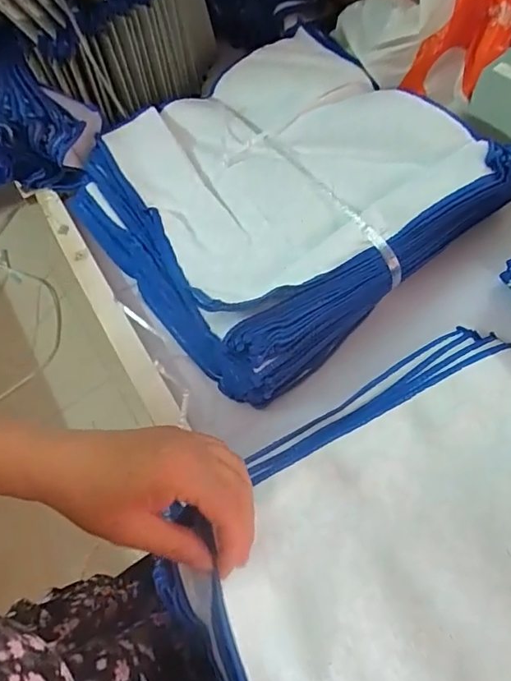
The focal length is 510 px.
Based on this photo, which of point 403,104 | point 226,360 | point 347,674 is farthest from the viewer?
point 403,104

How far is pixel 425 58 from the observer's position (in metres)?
0.479

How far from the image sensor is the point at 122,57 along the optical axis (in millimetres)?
532

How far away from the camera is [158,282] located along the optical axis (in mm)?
461

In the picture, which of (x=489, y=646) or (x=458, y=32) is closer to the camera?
(x=489, y=646)

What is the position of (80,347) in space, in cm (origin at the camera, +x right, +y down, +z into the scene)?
(-47.3, 1.7, 139.4)

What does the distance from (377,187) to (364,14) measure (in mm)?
175

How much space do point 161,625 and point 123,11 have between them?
0.516 meters

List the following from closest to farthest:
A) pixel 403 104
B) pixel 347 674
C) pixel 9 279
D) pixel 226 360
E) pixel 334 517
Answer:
pixel 347 674, pixel 334 517, pixel 226 360, pixel 403 104, pixel 9 279

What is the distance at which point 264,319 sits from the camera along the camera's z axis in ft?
1.254

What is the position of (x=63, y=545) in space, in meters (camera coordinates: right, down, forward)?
(-0.167, 0.178, 0.456)

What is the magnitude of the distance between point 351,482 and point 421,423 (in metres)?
0.066

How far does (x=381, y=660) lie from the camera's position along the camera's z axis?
30.2 centimetres

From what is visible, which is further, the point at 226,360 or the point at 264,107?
the point at 264,107

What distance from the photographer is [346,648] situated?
0.305 meters

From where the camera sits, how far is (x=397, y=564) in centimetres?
32.6

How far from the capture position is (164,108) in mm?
503

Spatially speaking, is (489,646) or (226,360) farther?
(226,360)

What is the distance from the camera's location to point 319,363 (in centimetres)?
42.8

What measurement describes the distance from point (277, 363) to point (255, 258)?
96 millimetres

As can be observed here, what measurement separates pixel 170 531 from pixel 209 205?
28.9cm

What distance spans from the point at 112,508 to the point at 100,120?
15.03 inches

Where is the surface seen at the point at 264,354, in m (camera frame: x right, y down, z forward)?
(0.007, 0.010, 0.382)
